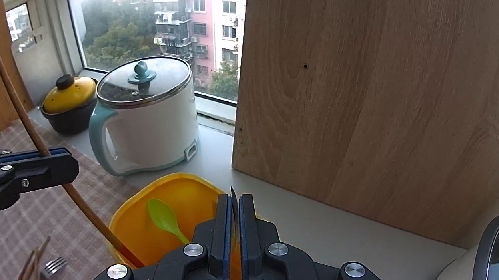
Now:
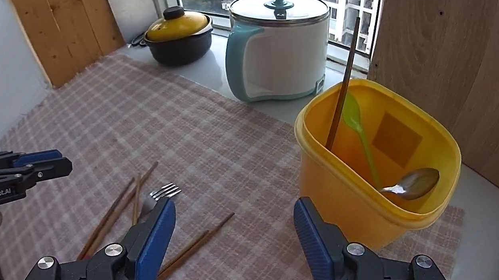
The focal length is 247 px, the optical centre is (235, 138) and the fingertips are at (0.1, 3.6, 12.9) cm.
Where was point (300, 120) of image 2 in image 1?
[111, 225]
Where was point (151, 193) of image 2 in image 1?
[46, 265]
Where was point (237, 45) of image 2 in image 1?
[95, 130]
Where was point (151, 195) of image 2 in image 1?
[46, 266]
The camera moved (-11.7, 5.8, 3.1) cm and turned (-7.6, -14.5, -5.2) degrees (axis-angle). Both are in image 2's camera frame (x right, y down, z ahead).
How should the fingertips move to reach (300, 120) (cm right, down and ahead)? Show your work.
In image 1: (111, 225)
Lens distortion: too large to triangulate
Depth by eye ≈ 19.6 cm
Right of the camera ≈ 5.3 cm
Down from the camera ≈ -1.5 cm
From the fingertips = (right, down, depth) − fingertips = (5.3, -1.5, 19.6) − (0.1, 3.6, 12.9) = (5.2, -5.1, 6.7) cm
Between the fingers? no
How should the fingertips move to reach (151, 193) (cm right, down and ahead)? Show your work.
In image 1: (46, 265)
Lens distortion: too large to triangulate
Depth by eye ≈ 30.9 cm
Right of the camera ≈ -11.2 cm
Down from the camera ≈ 7.4 cm
From the fingertips = (right, down, depth) − fingertips = (-11.2, 7.4, 30.9) − (0.1, 3.6, 12.9) = (-11.3, 3.8, 18.0) cm
Between the fingers? no
